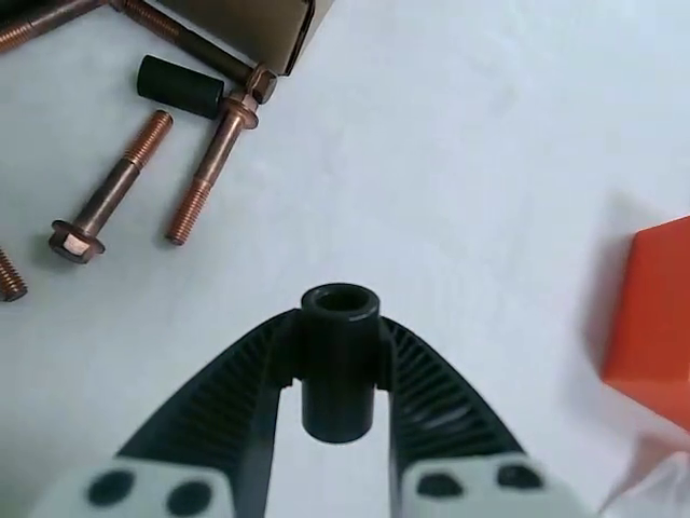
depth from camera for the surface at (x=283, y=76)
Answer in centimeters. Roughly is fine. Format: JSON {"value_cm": 25}
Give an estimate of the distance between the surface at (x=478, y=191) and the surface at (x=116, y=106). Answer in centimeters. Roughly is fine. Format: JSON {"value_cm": 19}
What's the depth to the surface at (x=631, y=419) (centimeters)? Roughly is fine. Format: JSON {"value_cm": 27}
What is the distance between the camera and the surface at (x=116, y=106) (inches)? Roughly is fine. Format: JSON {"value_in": 9}
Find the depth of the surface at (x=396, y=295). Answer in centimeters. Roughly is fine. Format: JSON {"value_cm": 24}
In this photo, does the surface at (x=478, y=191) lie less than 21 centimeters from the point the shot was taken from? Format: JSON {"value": false}
